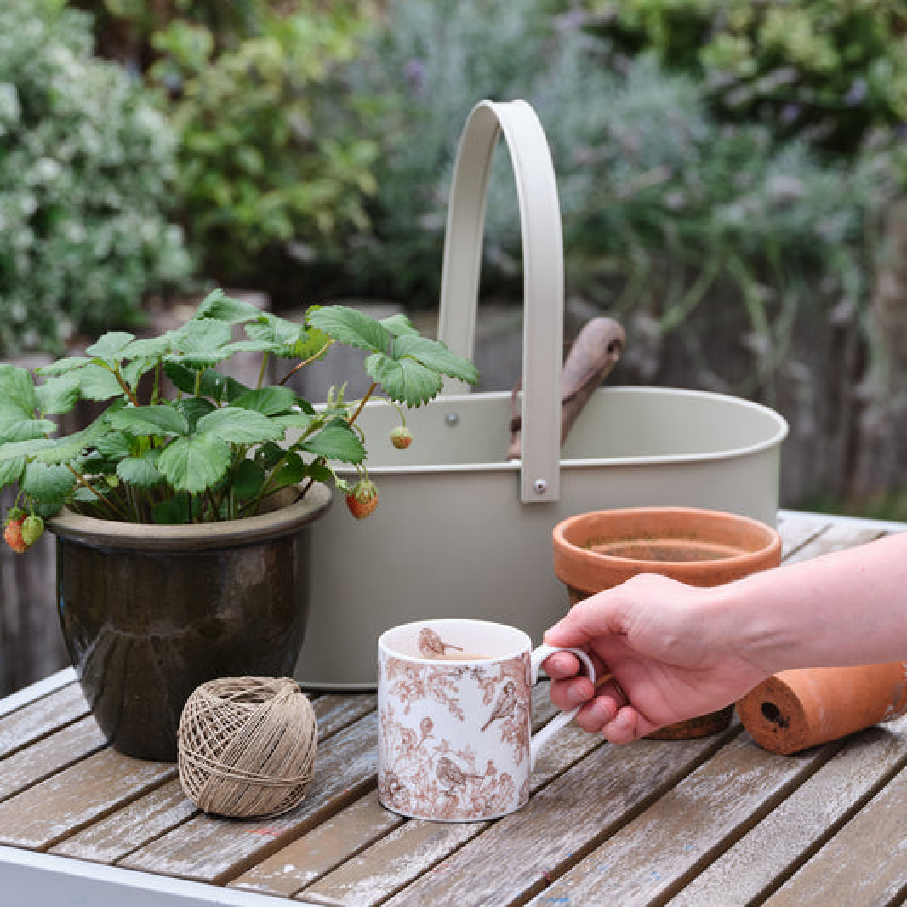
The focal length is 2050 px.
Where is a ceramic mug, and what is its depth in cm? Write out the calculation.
Pixel: (458, 718)
Edges: (443, 821), (473, 620)
Size in pixels = sqrt((473 - 443)**2 + (821 - 620)**2) = 203 px
True size ~ 12.2 cm
Distance = focal length * true size / size in pixels = 2050 * 12.2 / 203 = 123.2 cm
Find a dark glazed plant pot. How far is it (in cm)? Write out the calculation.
Pixel: (179, 611)
Edges: (74, 666), (329, 502)
Size in pixels = sqrt((329 - 74)**2 + (666 - 502)**2) = 303 px
True size ~ 19.0 cm
Distance = focal length * true size / size in pixels = 2050 * 19.0 / 303 = 128.5 cm
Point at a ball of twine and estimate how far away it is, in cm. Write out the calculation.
Pixel: (247, 746)
Edges: (206, 810), (290, 679)
Size in pixels = sqrt((290 - 206)**2 + (810 - 679)**2) = 156 px
True size ~ 9.3 cm
Distance = focal length * true size / size in pixels = 2050 * 9.3 / 156 = 122.2 cm
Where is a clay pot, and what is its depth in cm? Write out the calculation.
Pixel: (666, 555)
Edges: (553, 530), (776, 565)
Size in pixels = sqrt((776 - 553)**2 + (565 - 530)**2) = 226 px
True size ~ 15.4 cm
Distance = focal length * true size / size in pixels = 2050 * 15.4 / 226 = 139.7 cm
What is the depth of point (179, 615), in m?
1.28
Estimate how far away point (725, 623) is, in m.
1.23
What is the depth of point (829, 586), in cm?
119.1
